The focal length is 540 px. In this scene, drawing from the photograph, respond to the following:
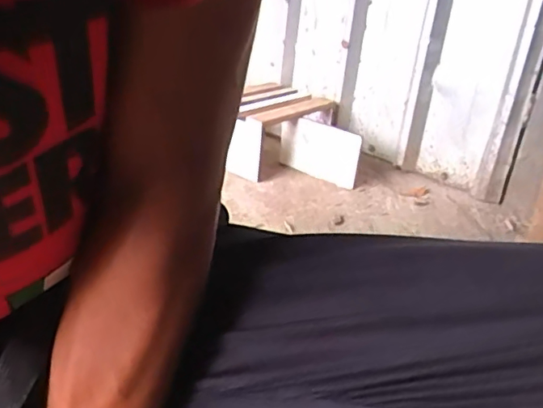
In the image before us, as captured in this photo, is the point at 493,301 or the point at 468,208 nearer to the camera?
the point at 493,301

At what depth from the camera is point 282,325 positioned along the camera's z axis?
320mm

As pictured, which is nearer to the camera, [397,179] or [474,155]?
[474,155]

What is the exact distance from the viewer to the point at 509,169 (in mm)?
1364

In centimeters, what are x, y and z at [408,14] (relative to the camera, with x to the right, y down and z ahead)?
(36.4, -50.1, 144.1)

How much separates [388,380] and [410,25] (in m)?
1.33

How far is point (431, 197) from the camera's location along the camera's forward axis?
4.729 ft

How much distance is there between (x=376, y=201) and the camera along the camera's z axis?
1.41 metres

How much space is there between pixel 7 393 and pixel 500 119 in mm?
1327

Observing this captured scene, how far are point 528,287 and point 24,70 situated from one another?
255mm

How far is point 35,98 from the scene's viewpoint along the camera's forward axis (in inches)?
7.61

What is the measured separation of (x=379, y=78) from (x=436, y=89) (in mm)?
175

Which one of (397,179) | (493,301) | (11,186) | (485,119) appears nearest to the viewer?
(11,186)

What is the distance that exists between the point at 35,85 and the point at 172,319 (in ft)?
0.50

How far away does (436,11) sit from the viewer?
139.5 cm

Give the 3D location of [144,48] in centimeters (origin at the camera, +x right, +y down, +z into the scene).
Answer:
(-5.3, -6.4, 22.6)

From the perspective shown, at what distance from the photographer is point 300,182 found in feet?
4.74

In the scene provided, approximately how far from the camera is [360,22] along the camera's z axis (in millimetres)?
1548

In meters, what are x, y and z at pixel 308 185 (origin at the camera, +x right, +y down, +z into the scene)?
(0.097, -0.048, 1.431)

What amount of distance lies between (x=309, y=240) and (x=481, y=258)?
0.10m

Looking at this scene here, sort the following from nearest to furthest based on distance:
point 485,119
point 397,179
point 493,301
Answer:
point 493,301
point 485,119
point 397,179

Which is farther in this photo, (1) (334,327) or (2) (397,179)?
(2) (397,179)

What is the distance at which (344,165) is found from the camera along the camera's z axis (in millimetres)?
1421
